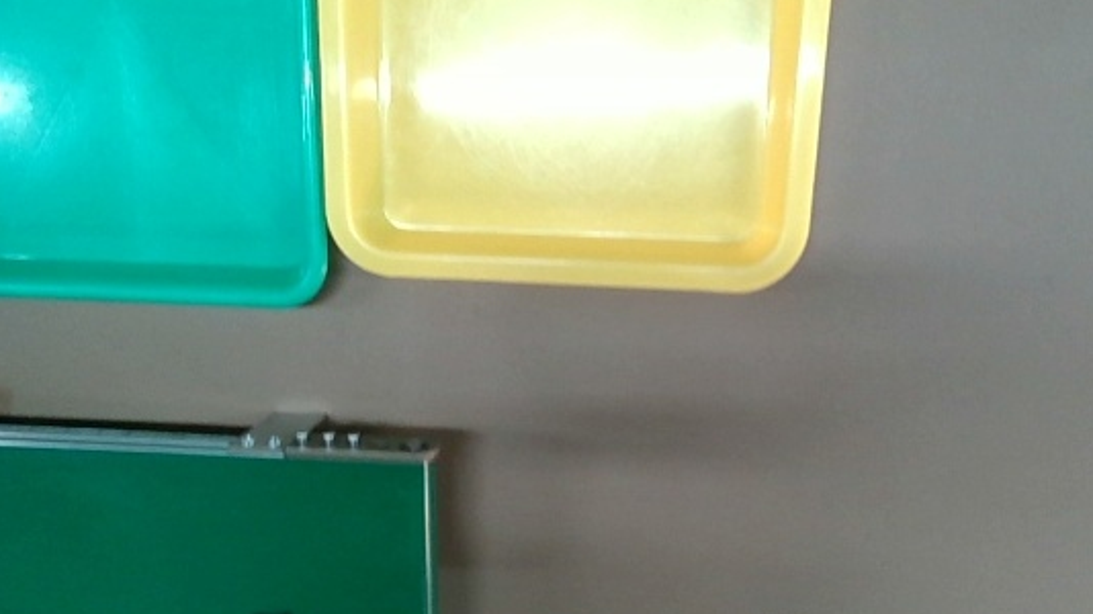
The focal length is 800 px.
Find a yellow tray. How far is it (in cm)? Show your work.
Location: (572, 58)
Edge pixels: (326, 74), (821, 74)
Span in pixels = 821 - 326 = 495 px
Actual span ~ 26.1 cm
Depth = focal length * actual span / span in pixels = 800 * 26.1 / 495 = 42.2 cm
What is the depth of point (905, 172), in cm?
44.0
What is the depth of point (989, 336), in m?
0.458
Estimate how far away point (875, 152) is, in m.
0.439
